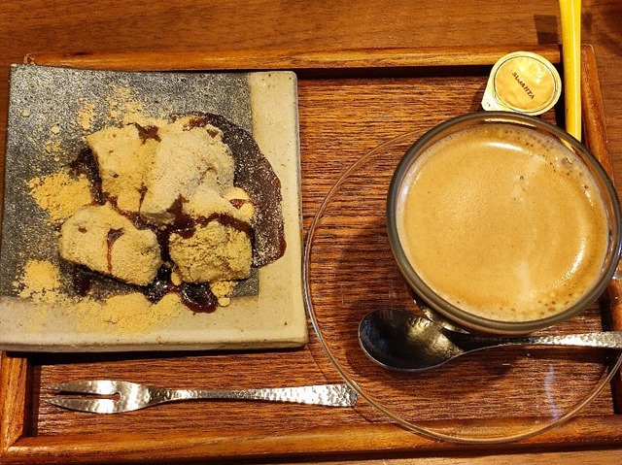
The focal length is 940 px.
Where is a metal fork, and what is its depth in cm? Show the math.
Pixel: (164, 394)
Edges: (45, 397), (354, 394)
Apparent size = sqrt((354 - 45)**2 + (397 - 394)**2) = 309 px
Physical size ~ 13.5 cm
Distance = focal length * physical size / apparent size = 940 * 13.5 / 309 = 41.1 cm
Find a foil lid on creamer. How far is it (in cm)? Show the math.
Pixel: (522, 84)
Edges: (485, 90), (561, 80)
Apparent size = sqrt((561 - 485)**2 + (90 - 80)**2) = 77 px
Physical size ~ 3.7 cm
Distance = focal length * physical size / apparent size = 940 * 3.7 / 77 = 45.2 cm
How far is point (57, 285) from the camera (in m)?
0.42
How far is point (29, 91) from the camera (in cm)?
43.7
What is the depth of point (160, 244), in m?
0.42
